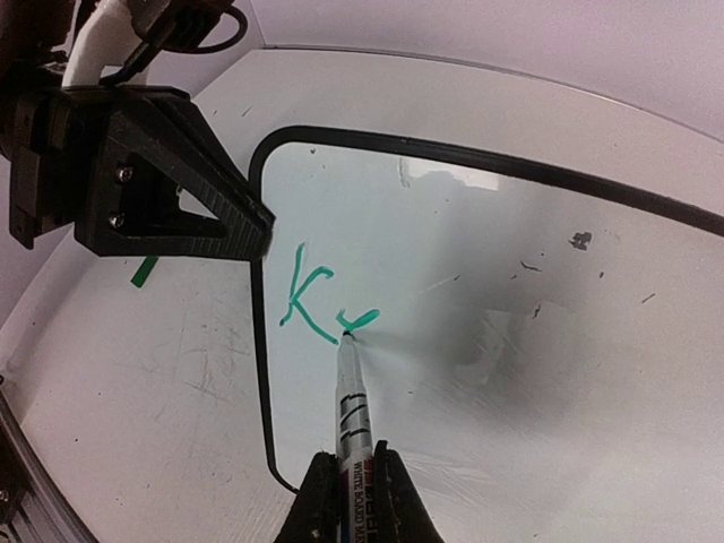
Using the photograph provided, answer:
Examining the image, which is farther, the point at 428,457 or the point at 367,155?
the point at 428,457

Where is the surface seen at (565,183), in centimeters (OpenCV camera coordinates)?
(6.0, -2.5, 9.7)

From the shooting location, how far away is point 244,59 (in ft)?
2.085

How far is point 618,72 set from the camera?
0.392 metres

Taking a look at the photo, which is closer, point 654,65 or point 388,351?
point 388,351

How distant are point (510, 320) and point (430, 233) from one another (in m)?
0.040

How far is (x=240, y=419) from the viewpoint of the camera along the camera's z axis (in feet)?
0.923

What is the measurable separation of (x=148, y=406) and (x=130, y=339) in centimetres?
7.8

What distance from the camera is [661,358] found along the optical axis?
0.334 feet

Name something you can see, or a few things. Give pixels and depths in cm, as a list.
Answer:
- whiteboard marker (352,396): 11.4 cm
- board (509,284): 11.6 cm

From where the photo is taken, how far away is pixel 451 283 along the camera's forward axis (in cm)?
12.5

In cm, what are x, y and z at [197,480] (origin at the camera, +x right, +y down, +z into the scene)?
(-12.2, 16.3, 25.8)

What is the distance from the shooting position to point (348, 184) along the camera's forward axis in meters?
0.126

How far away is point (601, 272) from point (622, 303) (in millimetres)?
14

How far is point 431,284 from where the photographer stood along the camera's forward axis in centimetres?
12.8

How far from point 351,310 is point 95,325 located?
358 millimetres

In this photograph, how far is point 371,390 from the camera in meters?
0.159

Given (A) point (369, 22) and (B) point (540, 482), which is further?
(A) point (369, 22)
